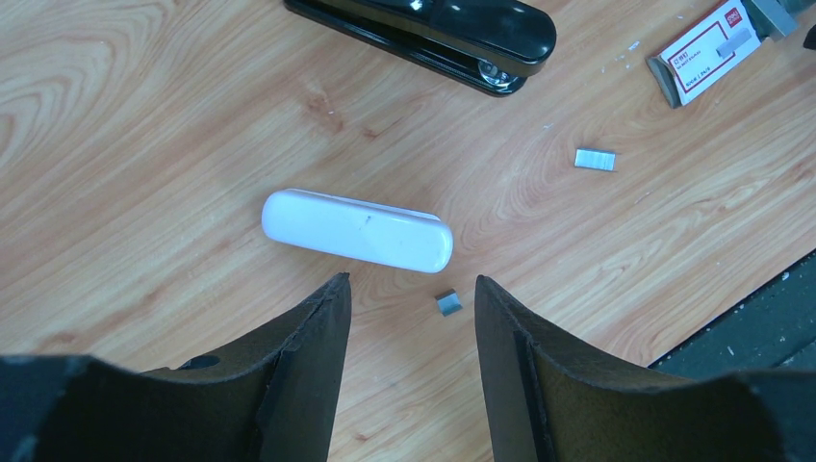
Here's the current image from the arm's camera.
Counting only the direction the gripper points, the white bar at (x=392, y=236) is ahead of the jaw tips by 5.7 centimetres.
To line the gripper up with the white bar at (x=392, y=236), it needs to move 1.1 centimetres left.
